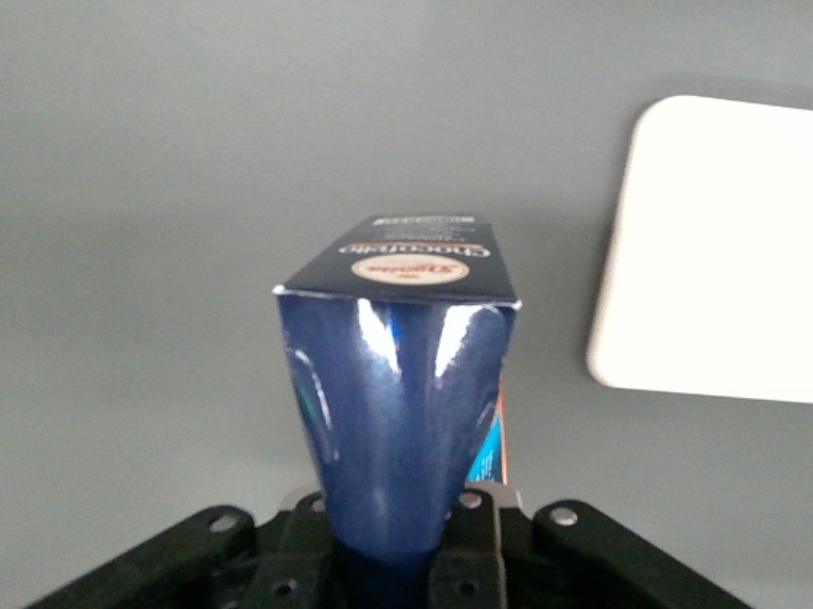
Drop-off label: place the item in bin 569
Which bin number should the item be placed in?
bin 569
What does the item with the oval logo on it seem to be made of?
glossy cardboard
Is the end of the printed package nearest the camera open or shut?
shut
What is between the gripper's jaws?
a dark blue box
